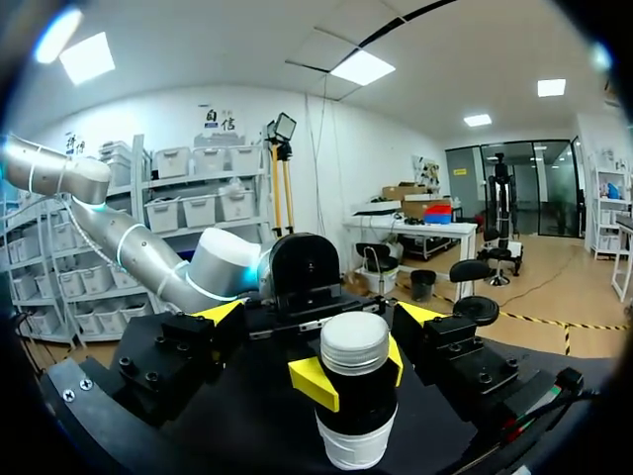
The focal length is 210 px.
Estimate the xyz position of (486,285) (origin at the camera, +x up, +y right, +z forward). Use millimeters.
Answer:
(-538, 1830, 1749)

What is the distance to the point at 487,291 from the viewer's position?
162.9cm

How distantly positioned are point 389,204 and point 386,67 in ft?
5.051

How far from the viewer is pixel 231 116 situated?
69.87 inches

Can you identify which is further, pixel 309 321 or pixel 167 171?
pixel 167 171

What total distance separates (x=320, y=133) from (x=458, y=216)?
3.040 m

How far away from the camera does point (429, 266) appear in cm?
260.0

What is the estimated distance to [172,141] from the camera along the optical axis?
1483 mm

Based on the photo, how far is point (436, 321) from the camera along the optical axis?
7.5 cm

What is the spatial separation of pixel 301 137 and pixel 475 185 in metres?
4.059

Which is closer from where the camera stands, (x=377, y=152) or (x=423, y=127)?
(x=377, y=152)

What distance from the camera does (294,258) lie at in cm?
19.0

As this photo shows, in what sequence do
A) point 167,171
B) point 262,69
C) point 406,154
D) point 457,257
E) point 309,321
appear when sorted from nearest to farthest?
point 309,321 < point 167,171 < point 262,69 < point 457,257 < point 406,154

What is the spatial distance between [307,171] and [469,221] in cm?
394.4

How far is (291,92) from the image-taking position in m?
2.081

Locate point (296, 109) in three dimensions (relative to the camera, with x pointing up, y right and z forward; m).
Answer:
(1.526, -0.311, 2.141)

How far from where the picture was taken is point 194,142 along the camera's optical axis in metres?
1.612
